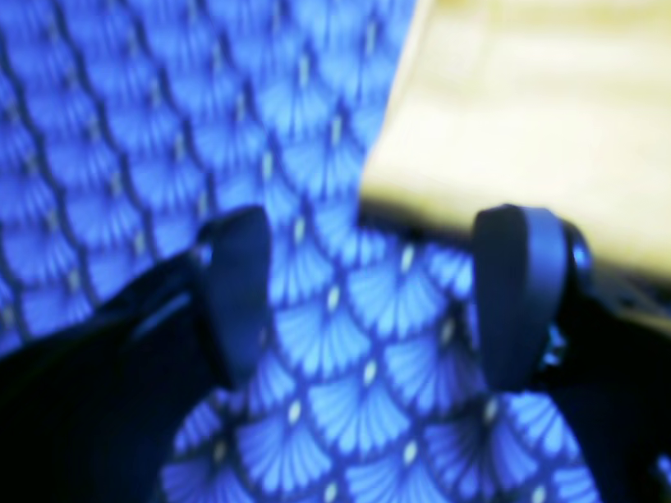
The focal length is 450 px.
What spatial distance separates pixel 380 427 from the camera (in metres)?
0.139

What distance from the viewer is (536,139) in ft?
0.476

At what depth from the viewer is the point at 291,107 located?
0.171 metres

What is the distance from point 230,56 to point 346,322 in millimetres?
115

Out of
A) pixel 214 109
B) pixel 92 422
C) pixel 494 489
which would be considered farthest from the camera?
pixel 214 109

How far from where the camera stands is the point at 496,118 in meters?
0.149

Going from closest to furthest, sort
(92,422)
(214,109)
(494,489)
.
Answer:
(92,422) → (494,489) → (214,109)

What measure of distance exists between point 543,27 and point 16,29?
0.727 ft

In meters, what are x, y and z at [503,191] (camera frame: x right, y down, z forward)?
(0.056, -0.020, 0.144)

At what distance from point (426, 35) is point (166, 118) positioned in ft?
0.345

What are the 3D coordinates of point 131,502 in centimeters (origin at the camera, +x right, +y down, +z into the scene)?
(-3.2, 3.9, 7.2)

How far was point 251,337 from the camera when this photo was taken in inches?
4.05

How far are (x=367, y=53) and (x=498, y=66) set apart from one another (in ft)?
0.159

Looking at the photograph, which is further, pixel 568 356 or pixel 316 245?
pixel 316 245

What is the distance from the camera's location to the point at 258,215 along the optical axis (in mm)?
106

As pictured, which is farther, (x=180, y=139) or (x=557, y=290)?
(x=180, y=139)

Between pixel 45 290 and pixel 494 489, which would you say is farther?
pixel 45 290

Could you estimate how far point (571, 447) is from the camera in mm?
125

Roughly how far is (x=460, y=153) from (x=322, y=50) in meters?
0.068

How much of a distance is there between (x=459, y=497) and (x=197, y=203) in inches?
5.27

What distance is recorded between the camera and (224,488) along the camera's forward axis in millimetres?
148

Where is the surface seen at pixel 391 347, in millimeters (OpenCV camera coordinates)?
(18, 31, 143)

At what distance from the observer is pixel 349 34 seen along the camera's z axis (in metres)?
0.171
